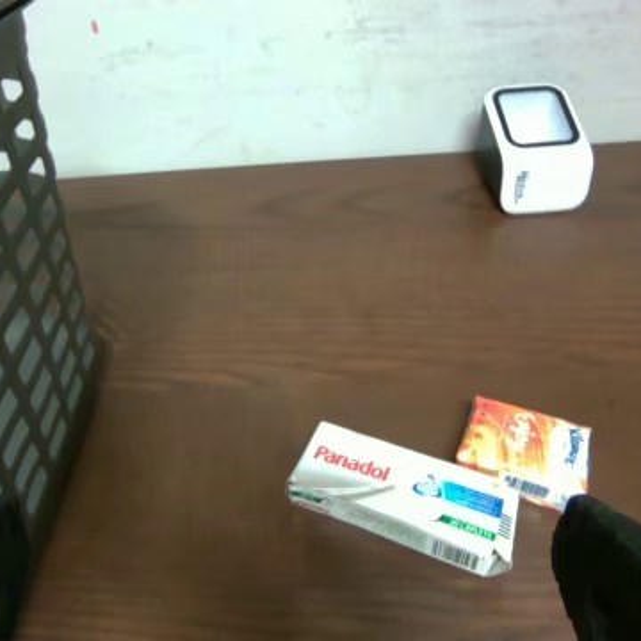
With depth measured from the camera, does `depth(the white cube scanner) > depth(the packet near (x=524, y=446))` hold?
yes
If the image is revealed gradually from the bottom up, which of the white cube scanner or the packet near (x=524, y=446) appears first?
the packet
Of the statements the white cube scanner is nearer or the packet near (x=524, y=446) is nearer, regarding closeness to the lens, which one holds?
the packet is nearer
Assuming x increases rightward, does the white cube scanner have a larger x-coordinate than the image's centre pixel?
yes
